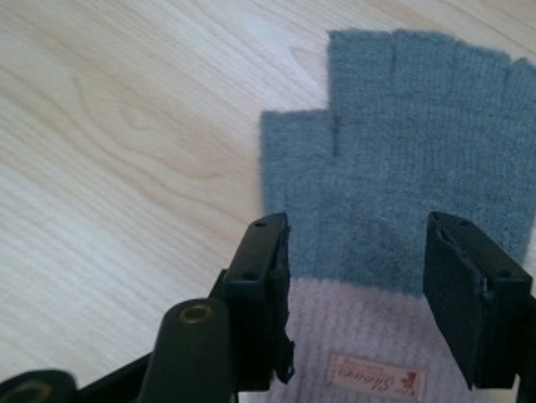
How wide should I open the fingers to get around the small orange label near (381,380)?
1.1 centimetres.
